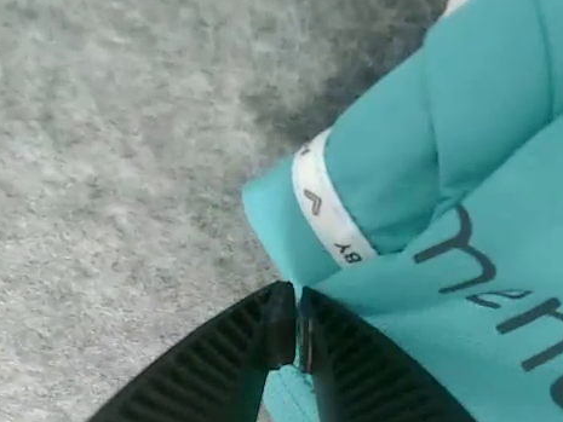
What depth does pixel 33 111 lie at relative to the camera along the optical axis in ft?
0.47

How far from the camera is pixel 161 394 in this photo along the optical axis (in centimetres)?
9.5

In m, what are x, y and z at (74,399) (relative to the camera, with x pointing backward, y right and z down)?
(-0.219, -0.079, 0.072)

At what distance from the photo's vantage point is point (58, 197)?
0.525ft

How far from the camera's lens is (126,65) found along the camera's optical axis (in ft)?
0.43

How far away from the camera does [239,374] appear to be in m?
0.10

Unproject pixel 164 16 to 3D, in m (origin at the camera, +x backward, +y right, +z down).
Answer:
(-0.124, -0.026, -0.043)

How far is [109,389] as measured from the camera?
0.692ft

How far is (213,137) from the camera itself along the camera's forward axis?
14.0 centimetres

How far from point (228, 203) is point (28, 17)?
0.208 feet

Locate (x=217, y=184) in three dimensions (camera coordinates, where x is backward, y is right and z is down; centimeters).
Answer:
(-14.9, -1.7, -0.7)

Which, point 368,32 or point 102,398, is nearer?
point 368,32

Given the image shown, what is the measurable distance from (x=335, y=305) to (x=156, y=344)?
9.4 cm

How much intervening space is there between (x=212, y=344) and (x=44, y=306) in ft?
0.34

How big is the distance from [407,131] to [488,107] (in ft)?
0.05

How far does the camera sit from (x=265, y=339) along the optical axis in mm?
116

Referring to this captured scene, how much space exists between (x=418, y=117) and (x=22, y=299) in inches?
5.81

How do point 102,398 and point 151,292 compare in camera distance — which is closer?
point 151,292

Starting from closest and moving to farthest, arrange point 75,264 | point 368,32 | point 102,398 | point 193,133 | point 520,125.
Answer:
point 520,125 < point 368,32 < point 193,133 < point 75,264 < point 102,398

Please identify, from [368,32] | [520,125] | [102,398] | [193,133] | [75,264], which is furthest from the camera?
[102,398]

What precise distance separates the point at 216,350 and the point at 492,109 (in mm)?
69

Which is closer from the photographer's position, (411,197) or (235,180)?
(411,197)

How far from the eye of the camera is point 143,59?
131 mm
